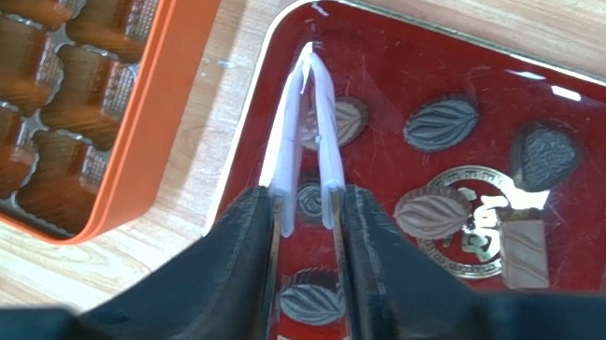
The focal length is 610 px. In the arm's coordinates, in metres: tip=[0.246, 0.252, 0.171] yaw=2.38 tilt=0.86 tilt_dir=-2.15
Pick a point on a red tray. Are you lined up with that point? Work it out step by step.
Red tray: pixel (400, 63)
Going straight down, the gripper lands at: (371, 154)
Offset right in the image ≈ 0.014 m
Offset up in the image ≈ 0.044 m
Image right, in the arm's axes = (cos(yaw), sin(yaw)) = (cos(2.38), sin(2.38)) = (-0.724, 0.690)
Image up, in the arm's axes = (-sin(yaw), cos(yaw)) = (-0.690, -0.724)
Move = offset right * image right + offset up * image up = 0.014 * (-0.724, 0.690) + 0.044 * (-0.690, -0.724) = (-0.040, -0.022) m
Target = tip + move = (0.246, 0.252) + (-0.040, -0.022) = (0.206, 0.230) m
Distance to move = sqrt((-0.040)^2 + (-0.022)^2) = 0.046 m
Lined up (within 0.02 m)? 0.046 >= 0.02, so no
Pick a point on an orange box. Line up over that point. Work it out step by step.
Orange box: pixel (9, 2)
Going straight down, the gripper lands at: (371, 154)
Offset right in the image ≈ -0.173 m
Offset up in the image ≈ 0.076 m
Image right, in the arm's axes = (cos(yaw), sin(yaw)) = (cos(2.38), sin(2.38)) = (-0.724, 0.690)
Image up, in the arm's axes = (-sin(yaw), cos(yaw)) = (-0.690, -0.724)
Move = offset right * image right + offset up * image up = -0.173 * (-0.724, 0.690) + 0.076 * (-0.690, -0.724) = (0.073, -0.174) m
Target = tip + move = (0.246, 0.252) + (0.073, -0.174) = (0.319, 0.078) m
Distance to move = sqrt(0.073^2 + (-0.174)^2) = 0.189 m
Lined up already (within 0.02 m)? 0.189 >= 0.02, so no
